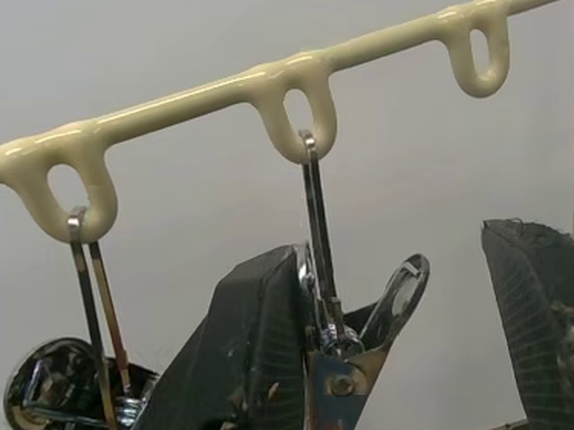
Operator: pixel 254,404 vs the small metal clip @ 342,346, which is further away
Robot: The small metal clip @ 342,346
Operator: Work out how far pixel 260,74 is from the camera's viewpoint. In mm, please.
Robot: 97 millimetres
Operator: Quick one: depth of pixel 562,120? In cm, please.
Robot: 72.8 centimetres
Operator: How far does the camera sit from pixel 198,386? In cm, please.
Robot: 7.1 centimetres
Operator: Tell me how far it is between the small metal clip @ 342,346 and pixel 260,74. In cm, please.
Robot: 5.2 centimetres
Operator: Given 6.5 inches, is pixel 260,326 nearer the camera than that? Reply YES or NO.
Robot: YES
